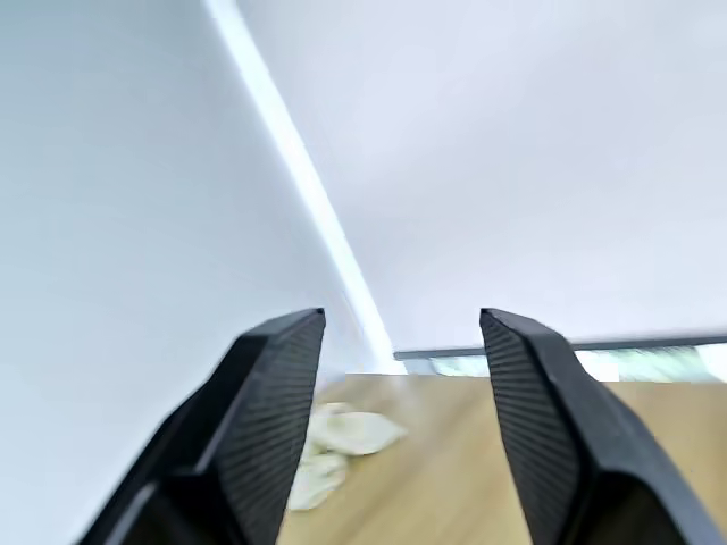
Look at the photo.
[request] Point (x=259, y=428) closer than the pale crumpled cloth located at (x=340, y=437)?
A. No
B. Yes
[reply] B
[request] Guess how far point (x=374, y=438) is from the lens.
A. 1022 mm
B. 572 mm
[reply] B
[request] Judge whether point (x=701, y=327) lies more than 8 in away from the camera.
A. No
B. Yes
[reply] B
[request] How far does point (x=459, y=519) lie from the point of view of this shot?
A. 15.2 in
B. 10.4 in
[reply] A
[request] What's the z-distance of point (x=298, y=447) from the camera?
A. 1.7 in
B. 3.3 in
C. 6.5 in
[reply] B
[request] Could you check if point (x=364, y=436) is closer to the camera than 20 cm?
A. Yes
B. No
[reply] B
